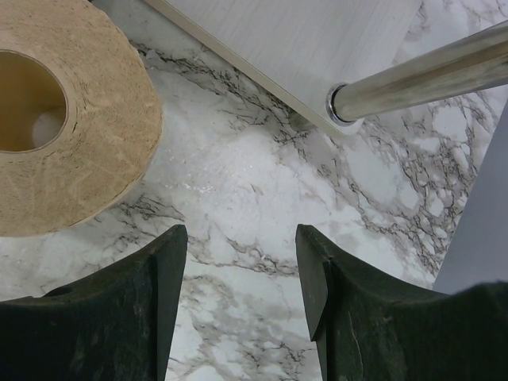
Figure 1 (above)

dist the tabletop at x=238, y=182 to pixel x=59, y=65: 6.4 in
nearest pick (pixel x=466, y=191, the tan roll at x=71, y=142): the tan roll at x=71, y=142
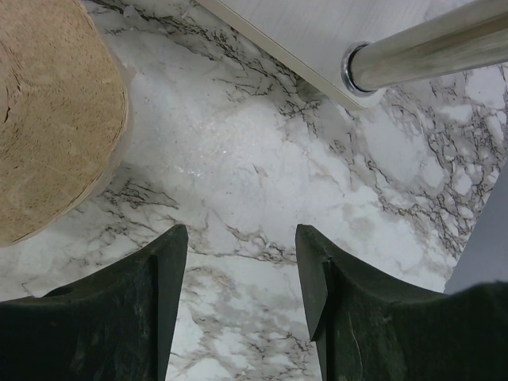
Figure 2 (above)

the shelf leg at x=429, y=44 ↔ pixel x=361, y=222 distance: 7.1 in
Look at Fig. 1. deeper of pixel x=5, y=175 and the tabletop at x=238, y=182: the tabletop at x=238, y=182
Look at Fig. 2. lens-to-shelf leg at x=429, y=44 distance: 4.9 in
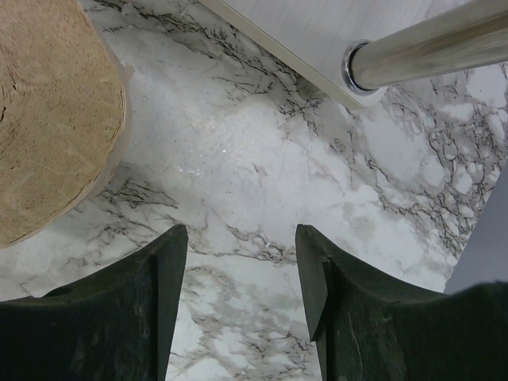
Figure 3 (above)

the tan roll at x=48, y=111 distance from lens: 4.0 in
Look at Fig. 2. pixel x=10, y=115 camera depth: 3.9 in
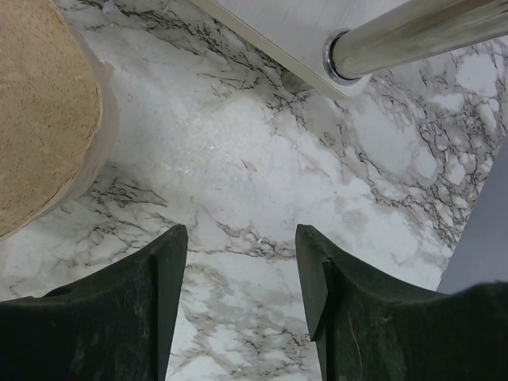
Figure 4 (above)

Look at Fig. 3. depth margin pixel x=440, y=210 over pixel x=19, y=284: 4.3 in
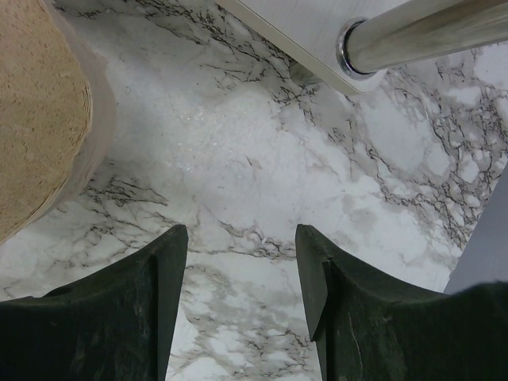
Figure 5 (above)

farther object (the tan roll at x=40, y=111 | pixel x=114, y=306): the tan roll at x=40, y=111
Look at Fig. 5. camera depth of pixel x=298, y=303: 10.5 in
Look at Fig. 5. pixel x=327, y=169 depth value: 9.8 in
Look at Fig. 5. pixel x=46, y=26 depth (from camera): 3.5 in
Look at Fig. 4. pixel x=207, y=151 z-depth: 9.0 in
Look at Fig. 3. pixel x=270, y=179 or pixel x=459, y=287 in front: pixel x=270, y=179
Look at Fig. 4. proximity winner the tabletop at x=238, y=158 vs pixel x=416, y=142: the tabletop at x=238, y=158
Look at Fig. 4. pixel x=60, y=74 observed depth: 4.0 in
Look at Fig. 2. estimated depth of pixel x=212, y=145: 8.9 in
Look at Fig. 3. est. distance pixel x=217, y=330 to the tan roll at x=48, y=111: 8.2 in
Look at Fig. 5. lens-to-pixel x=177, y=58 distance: 7.8 in
